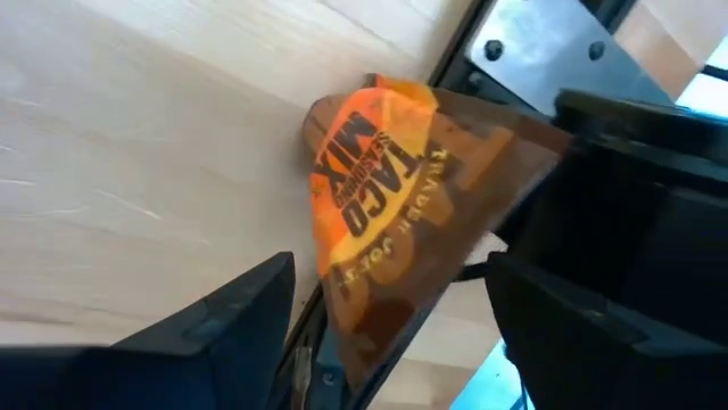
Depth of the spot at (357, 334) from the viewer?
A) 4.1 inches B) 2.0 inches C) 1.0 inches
A) 4.1 inches
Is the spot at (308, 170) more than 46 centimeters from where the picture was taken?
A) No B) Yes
A) No
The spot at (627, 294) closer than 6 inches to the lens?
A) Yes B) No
A) Yes
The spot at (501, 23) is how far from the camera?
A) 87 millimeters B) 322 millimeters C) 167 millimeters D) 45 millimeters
C) 167 millimeters
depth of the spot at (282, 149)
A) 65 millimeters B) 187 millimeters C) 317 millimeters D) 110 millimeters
B) 187 millimeters
